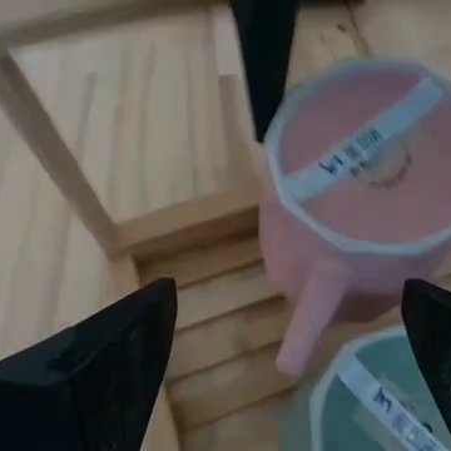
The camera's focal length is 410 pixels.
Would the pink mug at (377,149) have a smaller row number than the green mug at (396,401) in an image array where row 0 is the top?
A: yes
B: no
A

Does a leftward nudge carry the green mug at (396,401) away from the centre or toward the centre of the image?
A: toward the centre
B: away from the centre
A

